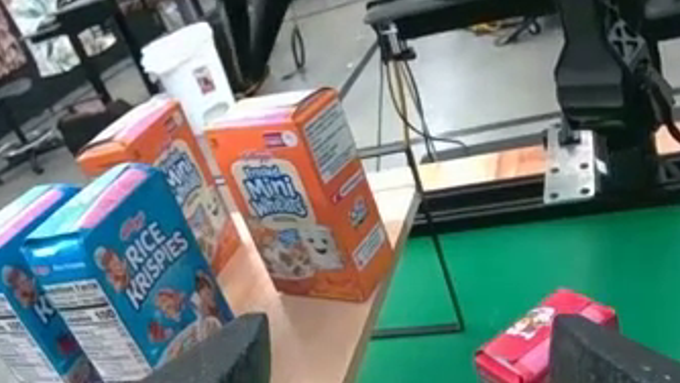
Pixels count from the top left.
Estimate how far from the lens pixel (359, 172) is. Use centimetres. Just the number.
39
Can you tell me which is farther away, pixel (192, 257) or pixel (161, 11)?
pixel (161, 11)
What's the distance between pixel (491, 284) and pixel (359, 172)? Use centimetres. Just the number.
27
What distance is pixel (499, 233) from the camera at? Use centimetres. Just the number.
68
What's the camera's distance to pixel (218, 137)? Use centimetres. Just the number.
38
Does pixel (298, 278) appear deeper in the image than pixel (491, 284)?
No.
